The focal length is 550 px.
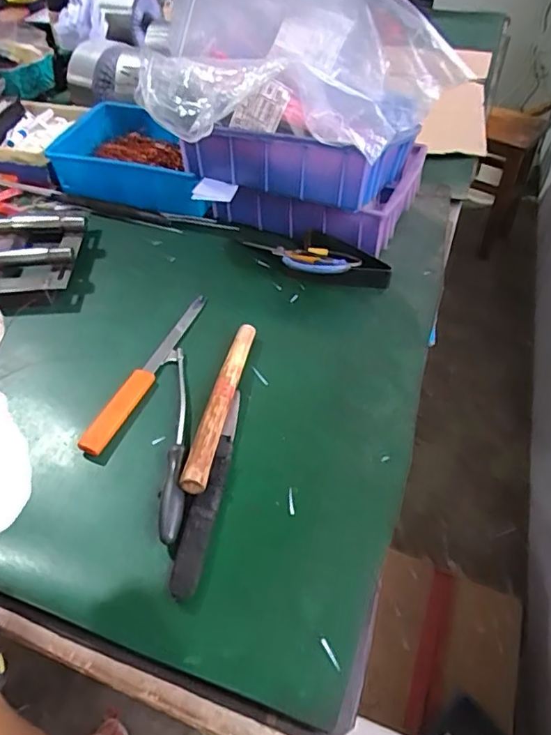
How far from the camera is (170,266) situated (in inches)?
32.70

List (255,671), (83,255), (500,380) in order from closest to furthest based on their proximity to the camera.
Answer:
(255,671) → (83,255) → (500,380)

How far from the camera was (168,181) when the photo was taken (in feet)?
2.83

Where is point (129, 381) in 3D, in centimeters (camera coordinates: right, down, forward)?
(-17.2, 1.6, 64.1)

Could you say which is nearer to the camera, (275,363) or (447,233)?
(275,363)

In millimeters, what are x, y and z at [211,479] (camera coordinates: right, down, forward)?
(-65, 112, 551)

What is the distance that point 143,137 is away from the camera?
1018mm

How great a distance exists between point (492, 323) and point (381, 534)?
1.64 metres

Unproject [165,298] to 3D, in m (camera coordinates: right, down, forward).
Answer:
(-0.160, -0.100, 0.782)

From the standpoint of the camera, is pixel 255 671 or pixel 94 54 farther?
pixel 94 54

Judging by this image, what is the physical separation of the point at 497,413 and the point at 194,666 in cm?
148.6

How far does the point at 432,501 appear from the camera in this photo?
142.7 cm

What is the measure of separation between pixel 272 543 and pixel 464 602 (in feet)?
2.43

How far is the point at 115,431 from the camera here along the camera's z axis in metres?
0.60

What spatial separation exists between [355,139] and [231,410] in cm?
36.6

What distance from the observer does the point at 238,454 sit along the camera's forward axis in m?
0.59

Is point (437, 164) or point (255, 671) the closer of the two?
point (255, 671)

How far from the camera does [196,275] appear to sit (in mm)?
809

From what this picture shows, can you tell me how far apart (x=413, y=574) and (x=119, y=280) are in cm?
81.8

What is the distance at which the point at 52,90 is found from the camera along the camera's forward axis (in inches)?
49.71

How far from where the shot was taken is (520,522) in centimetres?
141.5

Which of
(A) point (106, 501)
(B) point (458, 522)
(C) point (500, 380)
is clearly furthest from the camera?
(C) point (500, 380)

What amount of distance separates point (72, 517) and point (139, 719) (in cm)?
77.7
